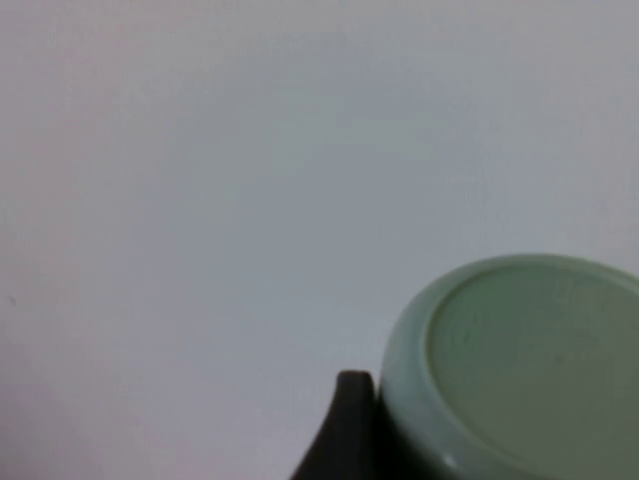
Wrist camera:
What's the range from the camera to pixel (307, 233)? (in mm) 504
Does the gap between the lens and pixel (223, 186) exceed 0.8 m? No
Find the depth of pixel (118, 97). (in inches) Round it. 22
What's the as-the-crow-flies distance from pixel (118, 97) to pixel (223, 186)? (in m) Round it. 0.13
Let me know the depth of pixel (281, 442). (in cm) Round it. 55
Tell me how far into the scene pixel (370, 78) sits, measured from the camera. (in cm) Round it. 46
